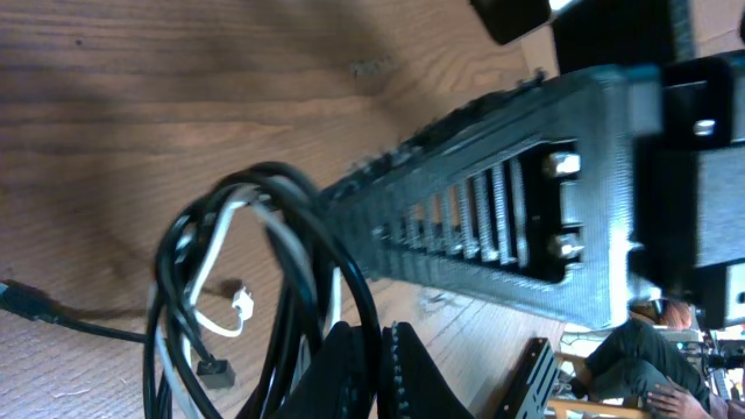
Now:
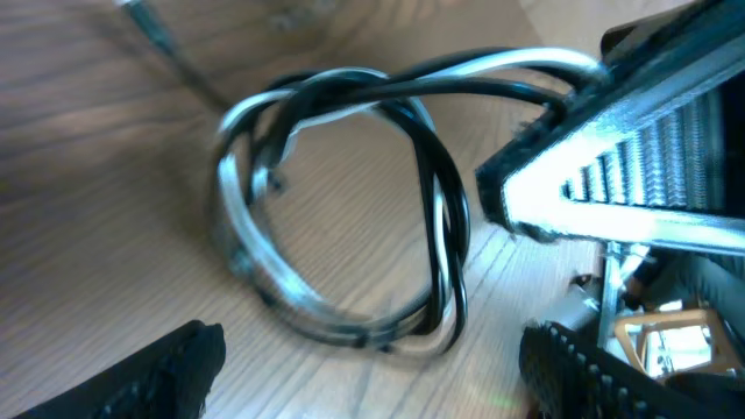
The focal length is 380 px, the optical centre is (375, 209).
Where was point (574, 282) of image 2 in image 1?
[532, 341]
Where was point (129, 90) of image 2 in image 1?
[246, 95]
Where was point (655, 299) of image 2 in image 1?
[600, 392]
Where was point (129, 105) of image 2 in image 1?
[244, 106]
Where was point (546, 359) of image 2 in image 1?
on the gripper
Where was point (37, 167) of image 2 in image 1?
[179, 135]
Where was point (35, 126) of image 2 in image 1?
[184, 106]
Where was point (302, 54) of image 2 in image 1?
[366, 97]
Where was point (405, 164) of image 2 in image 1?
hidden
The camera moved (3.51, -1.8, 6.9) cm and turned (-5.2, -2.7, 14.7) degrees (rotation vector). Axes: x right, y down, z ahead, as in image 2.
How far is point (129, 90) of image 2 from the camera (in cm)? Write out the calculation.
Same point in image 1: (246, 95)
Lens distortion: small
Corrected for the turn = (246, 95) rotated by (5.2, 2.7, -14.7) degrees = (233, 94)
Parallax in x = 233 - 129 = 104 px
Pixels from centre = 233 - 375 = -142 px
Depth = (focal length · move right - pixels from centre · move ahead) / parallax = (380 · 3.51 - (-142) · 6.9) / 104 = (1333.8 - (-979.8)) / 104 = 2313.6 / 104 = 22.2 cm
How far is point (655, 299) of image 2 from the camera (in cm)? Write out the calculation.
Same point in image 1: (600, 392)
Lens distortion: small
Corrected for the turn = (600, 392) rotated by (5.2, 2.7, -14.7) degrees = (652, 292)
Parallax in y = 292 - 299 = -7 px, too small to triangulate
Estimated depth ≈ 152.8 cm
